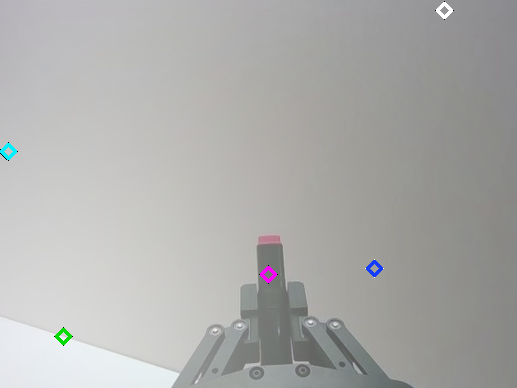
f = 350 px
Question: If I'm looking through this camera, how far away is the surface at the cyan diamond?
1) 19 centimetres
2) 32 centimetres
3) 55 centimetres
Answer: 3) 55 centimetres

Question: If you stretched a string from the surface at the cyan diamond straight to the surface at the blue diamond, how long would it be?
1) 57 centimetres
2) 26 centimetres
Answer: 1) 57 centimetres

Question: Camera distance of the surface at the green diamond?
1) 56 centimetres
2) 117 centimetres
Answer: 1) 56 centimetres

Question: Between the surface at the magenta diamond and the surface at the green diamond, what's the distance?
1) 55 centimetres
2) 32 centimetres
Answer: 1) 55 centimetres

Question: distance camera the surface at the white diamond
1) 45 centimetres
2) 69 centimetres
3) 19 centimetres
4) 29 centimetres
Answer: 4) 29 centimetres

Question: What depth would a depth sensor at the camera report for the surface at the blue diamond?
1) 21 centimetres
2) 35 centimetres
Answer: 2) 35 centimetres

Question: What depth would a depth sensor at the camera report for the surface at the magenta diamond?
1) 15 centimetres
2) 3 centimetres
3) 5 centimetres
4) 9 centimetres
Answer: 1) 15 centimetres

